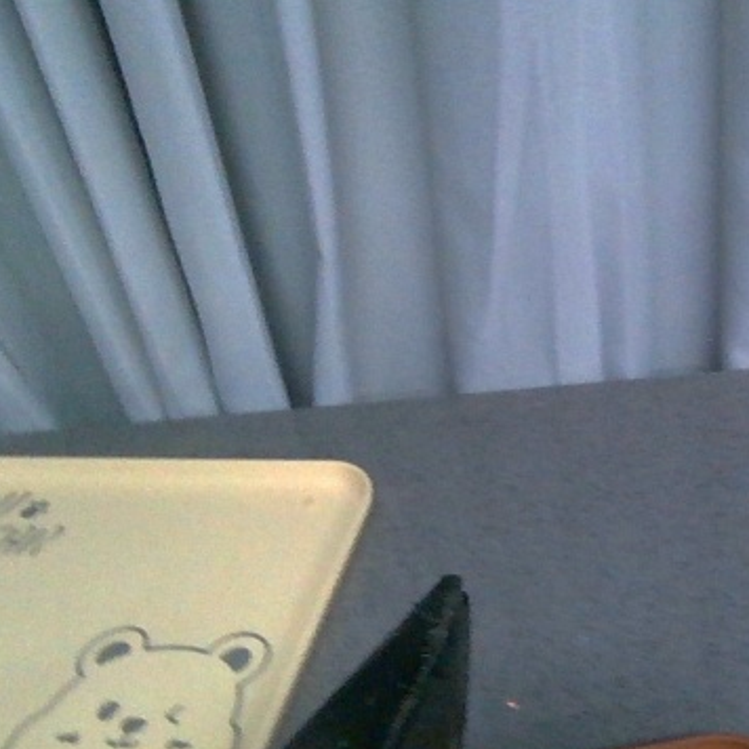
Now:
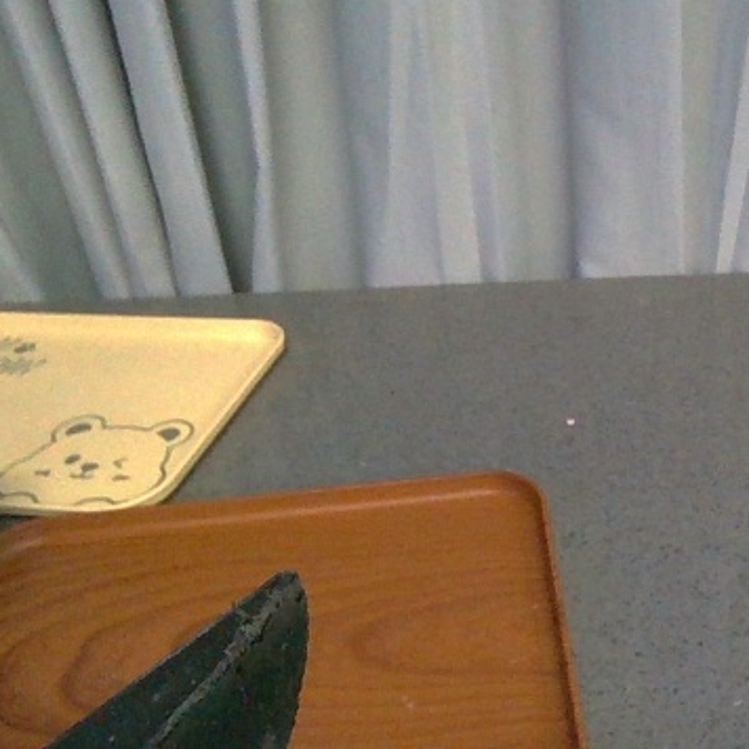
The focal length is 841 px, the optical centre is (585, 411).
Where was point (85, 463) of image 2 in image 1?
[126, 718]
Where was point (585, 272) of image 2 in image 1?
[735, 362]
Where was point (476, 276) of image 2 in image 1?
[597, 373]
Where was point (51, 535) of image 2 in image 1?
out of view
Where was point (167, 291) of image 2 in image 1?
[207, 408]
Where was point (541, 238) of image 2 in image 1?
[678, 322]
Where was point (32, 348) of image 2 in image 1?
[44, 509]
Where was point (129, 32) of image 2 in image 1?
[148, 96]
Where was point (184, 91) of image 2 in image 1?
[222, 166]
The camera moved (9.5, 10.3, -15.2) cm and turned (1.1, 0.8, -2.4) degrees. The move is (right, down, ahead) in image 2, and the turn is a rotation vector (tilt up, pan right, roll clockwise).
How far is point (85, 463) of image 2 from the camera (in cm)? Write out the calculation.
Match in image 1: (126, 718)
Lens distortion: small
Corrected for the turn = (126, 718) rotated by (-1.1, -0.8, 2.4) degrees = (94, 719)
Parallax in y = 719 - 463 = 256 px
Pixels from centre = 719 - 411 = 308 px
Depth = (focal length · move down - pixels from centre · move ahead) / parallax = (841 · 10.3 - 308 · (-15.2)) / 256 = (8662.3 - (-4681.6)) / 256 = 13343.9 / 256 = 52.1 cm
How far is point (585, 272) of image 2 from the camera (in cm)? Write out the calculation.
Match in image 1: (735, 362)
Lens distortion: small
Corrected for the turn = (735, 362) rotated by (-1.1, -0.8, 2.4) degrees = (724, 384)
Parallax in x = 724 - 585 = 139 px
Pixels from centre = 724 - 585 = 139 px
Depth = (focal length · move right - pixels from centre · move ahead) / parallax = (841 · 9.5 - 139 · (-15.2)) / 139 = (7989.5 - (-2112.8)) / 139 = 10102.3 / 139 = 72.7 cm
